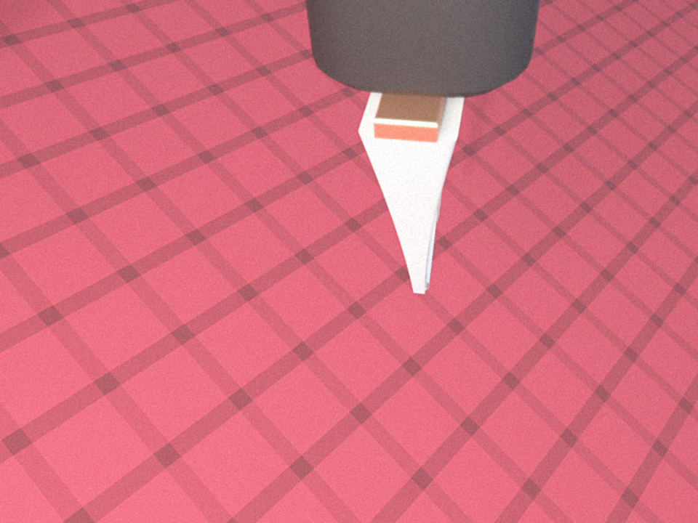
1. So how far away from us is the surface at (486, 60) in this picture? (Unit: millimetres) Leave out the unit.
158
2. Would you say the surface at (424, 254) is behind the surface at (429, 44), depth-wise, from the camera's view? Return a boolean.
true
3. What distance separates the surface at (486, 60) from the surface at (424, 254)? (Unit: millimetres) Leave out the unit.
80
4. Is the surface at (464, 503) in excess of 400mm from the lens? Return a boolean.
false
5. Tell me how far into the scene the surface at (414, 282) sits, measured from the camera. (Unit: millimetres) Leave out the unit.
247
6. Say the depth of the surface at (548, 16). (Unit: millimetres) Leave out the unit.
670
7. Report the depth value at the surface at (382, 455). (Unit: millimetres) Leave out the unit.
343
